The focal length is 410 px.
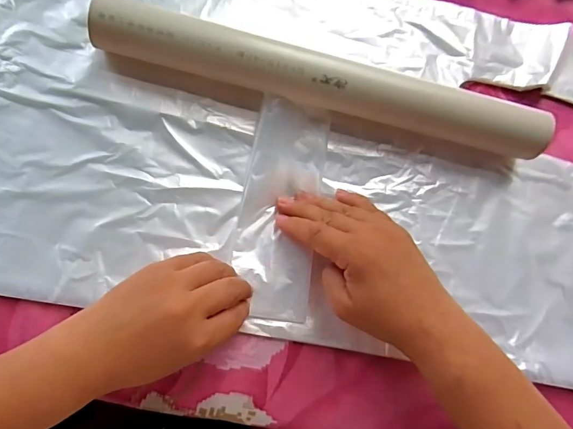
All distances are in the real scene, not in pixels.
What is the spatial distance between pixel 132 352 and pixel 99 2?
0.241 meters

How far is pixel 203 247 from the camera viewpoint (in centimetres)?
31.9

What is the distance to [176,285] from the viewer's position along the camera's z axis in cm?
24.4

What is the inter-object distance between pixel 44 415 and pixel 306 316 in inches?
7.42

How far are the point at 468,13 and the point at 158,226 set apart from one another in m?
0.321

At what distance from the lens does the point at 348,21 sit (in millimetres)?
364

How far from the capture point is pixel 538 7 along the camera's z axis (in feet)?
1.307

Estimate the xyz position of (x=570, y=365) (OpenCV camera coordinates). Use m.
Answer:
(0.225, 0.122, 0.347)

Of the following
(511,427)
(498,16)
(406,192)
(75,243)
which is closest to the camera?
(511,427)

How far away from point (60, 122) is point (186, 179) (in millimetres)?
107

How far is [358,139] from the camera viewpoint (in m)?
0.351

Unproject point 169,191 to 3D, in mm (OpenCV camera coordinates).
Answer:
(-93, -18, 318)

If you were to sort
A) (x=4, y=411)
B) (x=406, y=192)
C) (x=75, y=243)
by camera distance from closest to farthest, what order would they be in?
(x=4, y=411) < (x=75, y=243) < (x=406, y=192)

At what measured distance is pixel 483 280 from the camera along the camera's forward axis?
35.6 centimetres

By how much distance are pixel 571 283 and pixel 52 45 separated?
0.466 metres

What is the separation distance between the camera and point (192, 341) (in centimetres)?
23.7

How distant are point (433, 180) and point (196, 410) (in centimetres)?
26.7

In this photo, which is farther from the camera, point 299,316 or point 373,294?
point 299,316

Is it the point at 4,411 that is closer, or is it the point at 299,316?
the point at 4,411

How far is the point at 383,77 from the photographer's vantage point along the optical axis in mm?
319

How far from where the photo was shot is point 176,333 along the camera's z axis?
0.765 ft

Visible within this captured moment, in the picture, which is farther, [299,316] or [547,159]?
[547,159]

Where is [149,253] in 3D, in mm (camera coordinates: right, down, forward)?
(-107, 30, 311)
